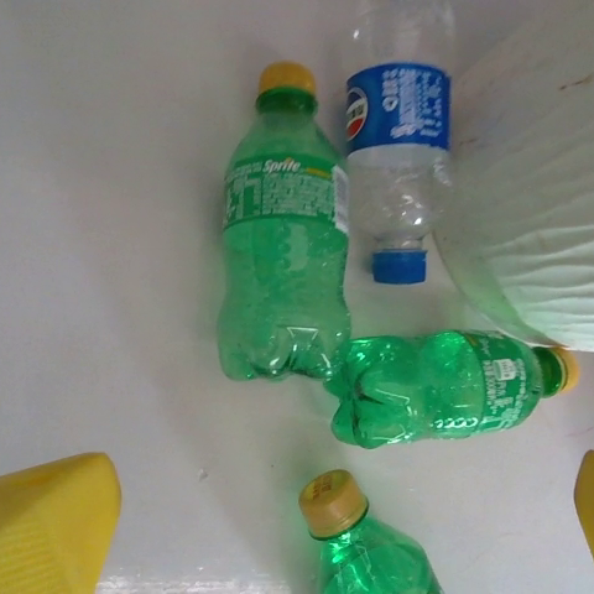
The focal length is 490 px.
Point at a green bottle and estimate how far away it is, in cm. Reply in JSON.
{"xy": [446, 384], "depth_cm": 24.2}
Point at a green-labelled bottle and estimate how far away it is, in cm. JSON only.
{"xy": [284, 316], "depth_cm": 20.7}
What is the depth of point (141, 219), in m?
0.238
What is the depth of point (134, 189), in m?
0.238
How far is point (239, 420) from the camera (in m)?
0.252
